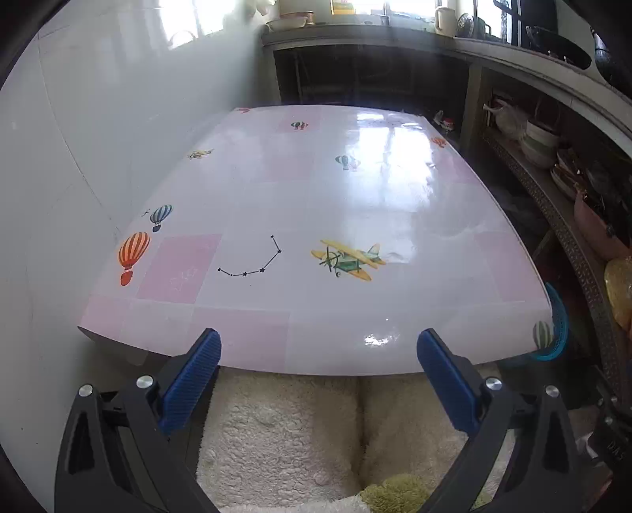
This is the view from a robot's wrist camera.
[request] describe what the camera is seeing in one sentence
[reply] A gripper with blue pads faces a glossy pink and white printed tabletop, with pale fluffy fabric below it, a shiny tiled wall on the left and shelves of dishes on the right.
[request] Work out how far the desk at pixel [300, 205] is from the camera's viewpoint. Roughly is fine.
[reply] ~29 cm.
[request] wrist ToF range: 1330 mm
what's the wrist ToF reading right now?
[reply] 1330 mm
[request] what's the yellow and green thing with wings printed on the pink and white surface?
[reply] a toy-style airplane
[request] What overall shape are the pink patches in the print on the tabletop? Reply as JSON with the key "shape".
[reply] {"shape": "square"}
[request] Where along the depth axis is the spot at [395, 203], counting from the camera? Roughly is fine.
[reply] ~28 cm.
